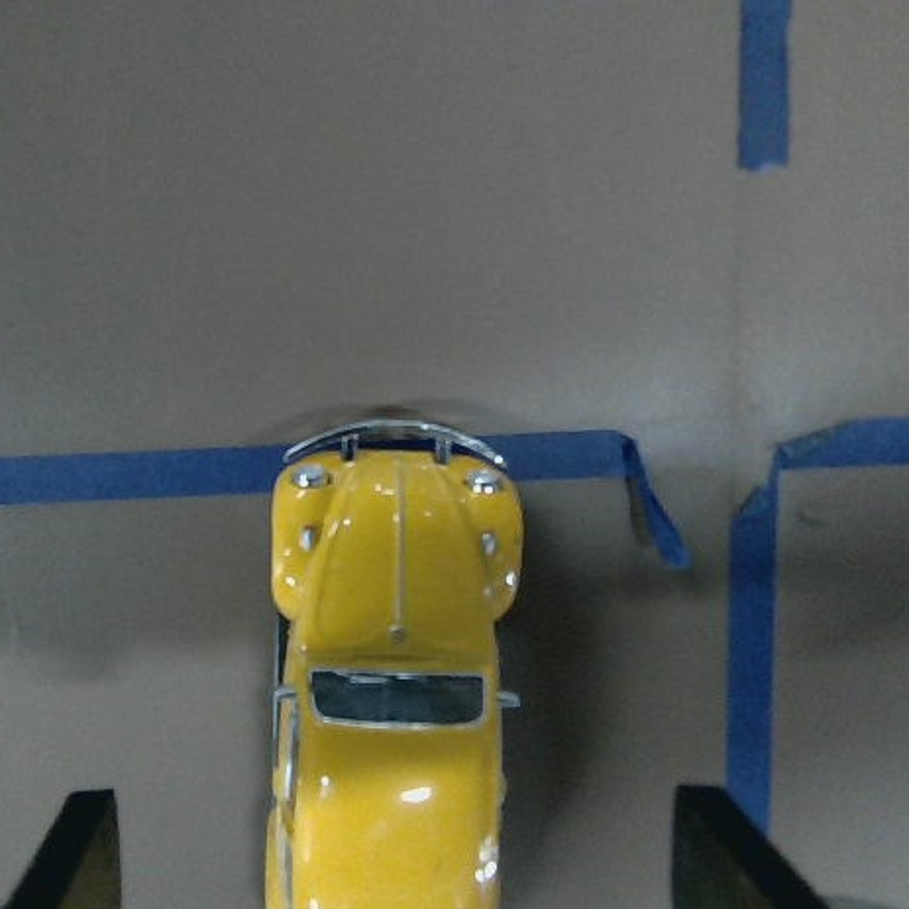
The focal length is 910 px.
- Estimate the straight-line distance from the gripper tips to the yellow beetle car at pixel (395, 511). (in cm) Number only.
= 5.1
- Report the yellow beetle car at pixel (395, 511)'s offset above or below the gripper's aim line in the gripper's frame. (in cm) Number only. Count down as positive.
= -5.0
